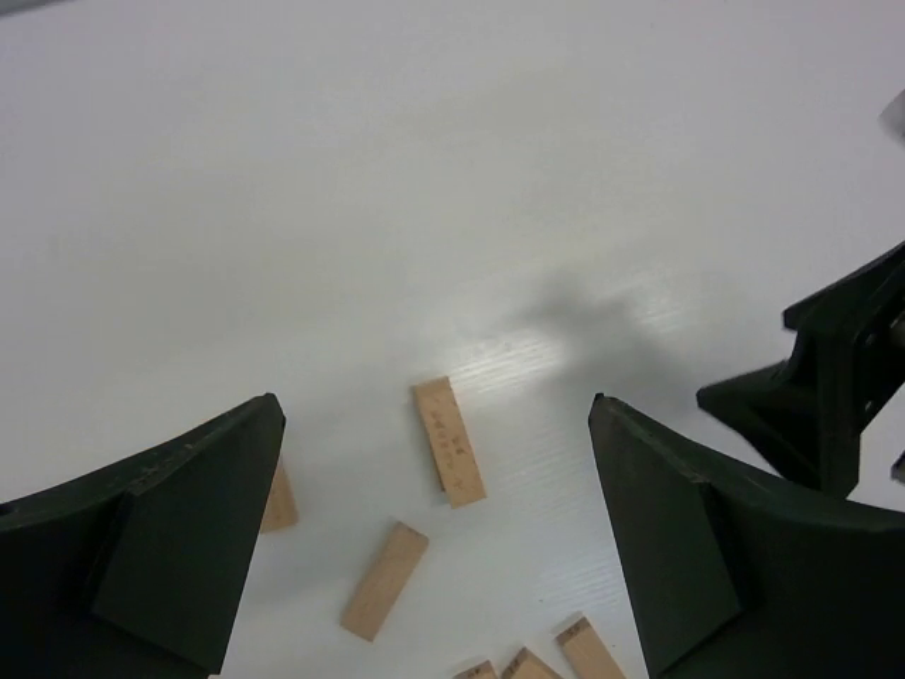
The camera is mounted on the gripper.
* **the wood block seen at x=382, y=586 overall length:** 76 mm
